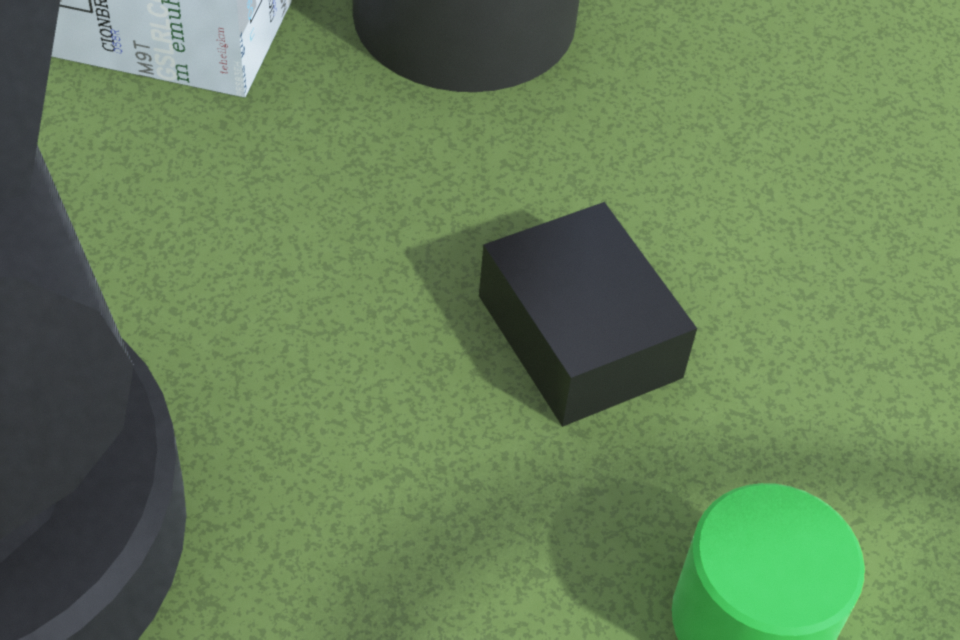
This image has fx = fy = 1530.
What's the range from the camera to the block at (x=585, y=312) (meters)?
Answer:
0.413
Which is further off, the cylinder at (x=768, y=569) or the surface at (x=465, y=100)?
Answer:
surface at (x=465, y=100)
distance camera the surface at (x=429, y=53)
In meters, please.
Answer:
0.485
